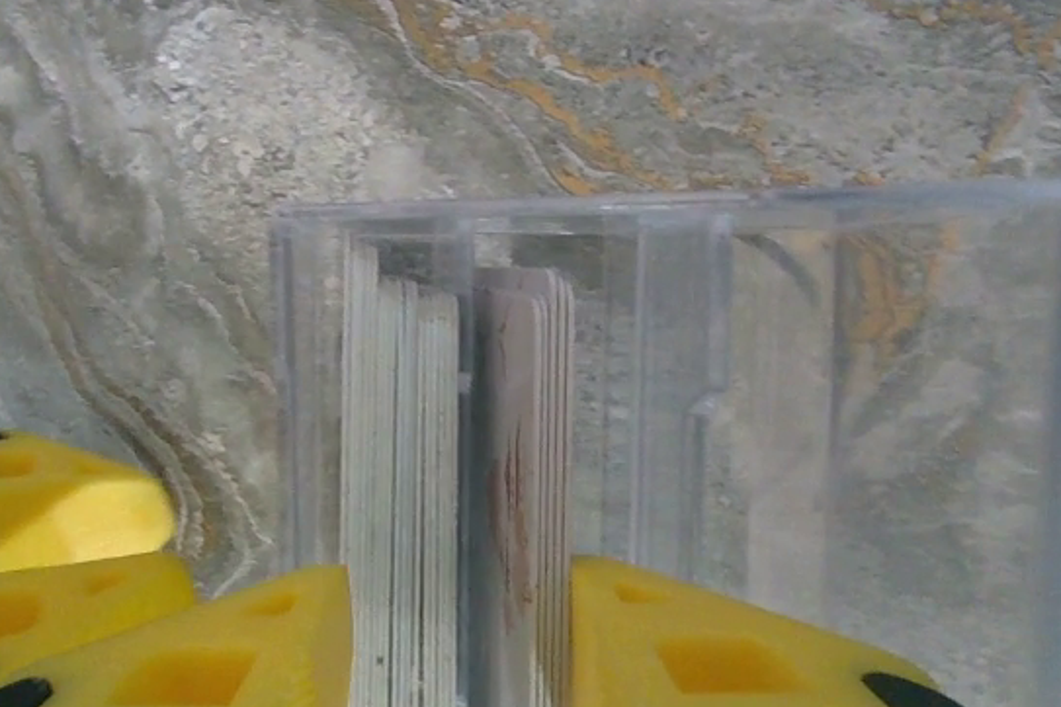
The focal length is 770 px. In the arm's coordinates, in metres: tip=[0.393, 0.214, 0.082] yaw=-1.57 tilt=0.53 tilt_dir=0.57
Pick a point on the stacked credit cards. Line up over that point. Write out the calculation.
Stacked credit cards: at (405, 483)
Going straight down, the gripper lands at: (465, 582)
Error right in the picture ≈ -0.008 m
Error up in the picture ≈ 0.012 m
Picture right, in the arm's axes = (cos(yaw), sin(yaw)) = (cos(-1.57), sin(-1.57)) = (0.001, -1.000)
Picture up, in the arm's axes = (-sin(yaw), cos(yaw)) = (1.000, 0.001)
Move = error right × picture right + error up × picture up = -0.008 × (0.001, -1.000) + 0.012 × (1.000, 0.001) = (0.012, 0.008) m
Target = tip + move = (0.393, 0.214) + (0.012, 0.008) = (0.405, 0.222) m
Length of the move = √(0.012² + 0.008²) = 0.014 m
Lined up already (within 0.02 m)? 0.014 < 0.02, so yes
